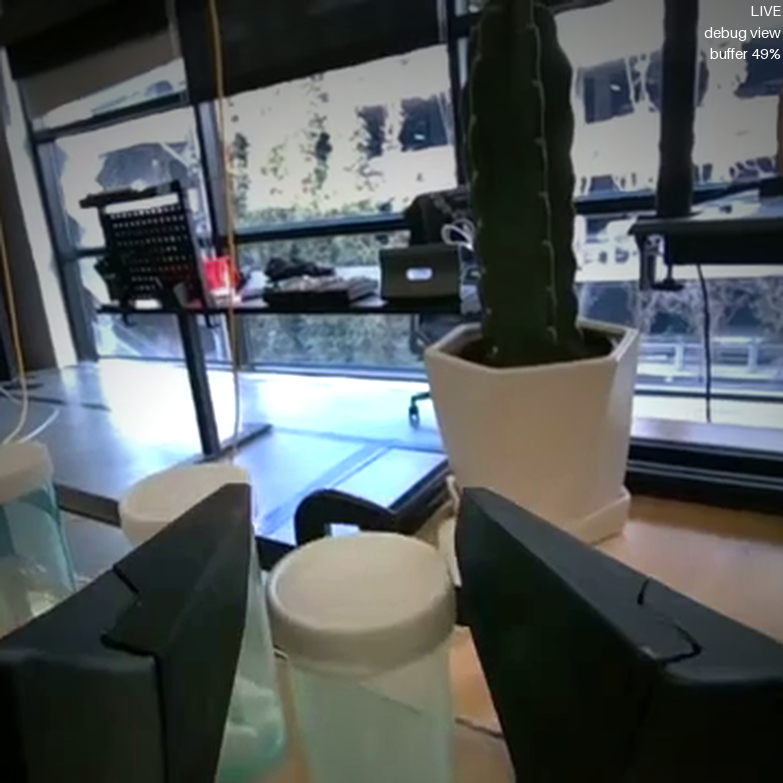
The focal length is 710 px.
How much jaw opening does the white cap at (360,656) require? 2.5 centimetres
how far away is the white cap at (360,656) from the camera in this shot 9.2 centimetres
